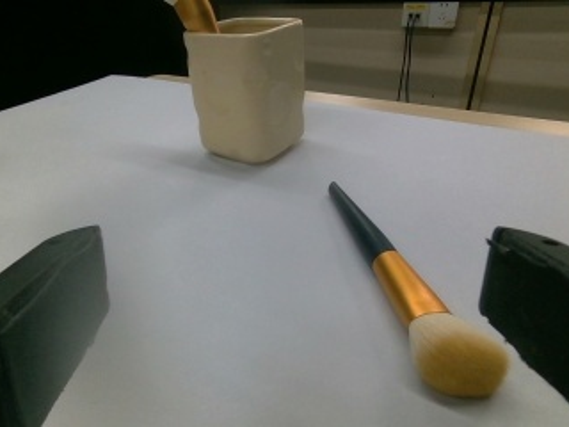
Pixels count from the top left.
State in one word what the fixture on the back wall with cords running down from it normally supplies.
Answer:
Electricity
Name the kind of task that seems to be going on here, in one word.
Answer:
Tidying
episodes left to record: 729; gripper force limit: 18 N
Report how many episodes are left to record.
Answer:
There are 729 episodes left to record.
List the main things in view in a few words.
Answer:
Brushes, cream cup, white table, wall socket, gripper fingers
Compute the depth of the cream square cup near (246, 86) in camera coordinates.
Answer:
11.7 inches
